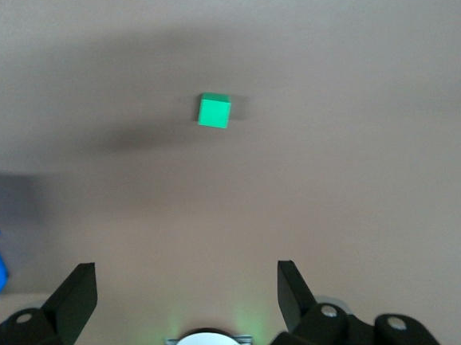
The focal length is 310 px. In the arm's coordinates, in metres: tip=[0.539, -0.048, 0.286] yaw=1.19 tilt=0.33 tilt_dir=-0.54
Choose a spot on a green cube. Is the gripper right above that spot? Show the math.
Green cube: pixel (215, 105)
Where the gripper would land: (208, 113)
Error right in the picture ≈ 0.009 m
Error up in the picture ≈ 0.011 m
Picture right, in the arm's axes = (cos(yaw), sin(yaw)) = (cos(1.19), sin(1.19)) = (0.372, 0.928)
Picture up, in the arm's axes = (-sin(yaw), cos(yaw)) = (-0.928, 0.372)
Move = error right * picture right + error up * picture up = 0.009 * (0.372, 0.928) + 0.011 * (-0.928, 0.372) = (-0.007, 0.012) m
New position = tip + move = (0.539, -0.048) + (-0.007, 0.012) = (0.532, -0.036) m
Distance to move = sqrt((-0.007)^2 + 0.012^2) = 0.014 m
Lined up (within 0.02 m)? 0.014 < 0.02, so yes
